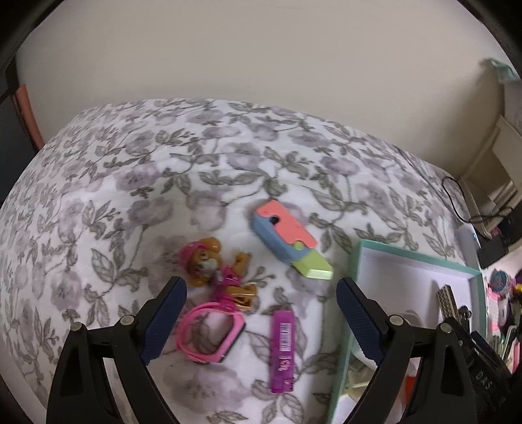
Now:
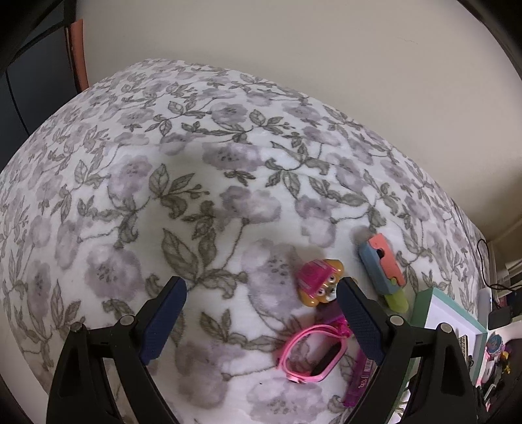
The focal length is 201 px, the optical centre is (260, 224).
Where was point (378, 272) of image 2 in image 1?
[274, 240]
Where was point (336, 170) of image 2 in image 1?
[227, 157]
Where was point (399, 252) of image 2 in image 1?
[313, 214]
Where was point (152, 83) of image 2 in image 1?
[85, 134]
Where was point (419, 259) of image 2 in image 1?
[346, 215]
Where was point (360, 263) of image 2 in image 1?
[256, 236]
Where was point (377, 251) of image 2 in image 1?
[271, 219]
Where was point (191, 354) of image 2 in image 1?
hidden
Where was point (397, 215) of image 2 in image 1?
[309, 178]
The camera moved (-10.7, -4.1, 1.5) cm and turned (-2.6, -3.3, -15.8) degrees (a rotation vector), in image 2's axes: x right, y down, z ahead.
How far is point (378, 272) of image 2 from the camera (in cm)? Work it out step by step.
Match in image 1: (274, 240)
Lens distortion: too large to triangulate
Estimated depth ≈ 18.7 cm
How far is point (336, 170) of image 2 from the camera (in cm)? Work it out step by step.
Match in image 1: (227, 157)
Lens distortion: too large to triangulate
Estimated depth ≈ 25.6 cm
